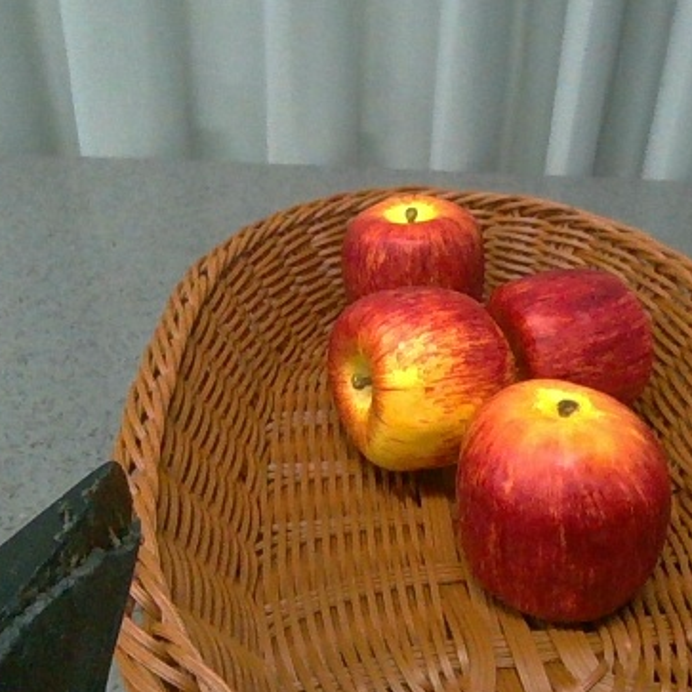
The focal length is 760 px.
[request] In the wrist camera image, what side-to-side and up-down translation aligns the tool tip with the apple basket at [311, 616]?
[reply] left: 2.7 cm, down: 13.7 cm
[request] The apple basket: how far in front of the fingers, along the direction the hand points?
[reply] roughly 8.5 cm
